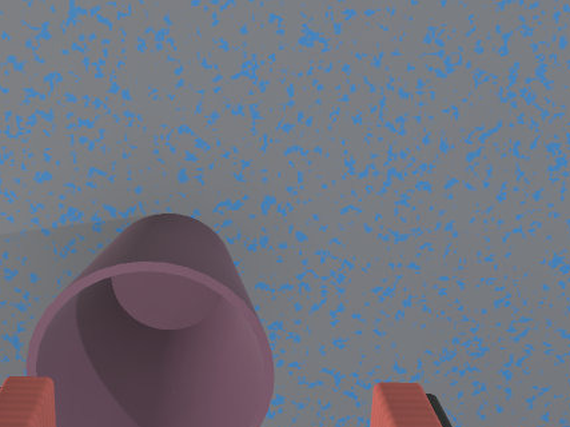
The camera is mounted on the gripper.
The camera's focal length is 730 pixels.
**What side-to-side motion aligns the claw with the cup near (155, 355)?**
2.4 cm to the left

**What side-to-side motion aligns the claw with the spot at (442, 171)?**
8.8 cm to the right

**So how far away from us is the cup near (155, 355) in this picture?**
Roughly 28.5 cm

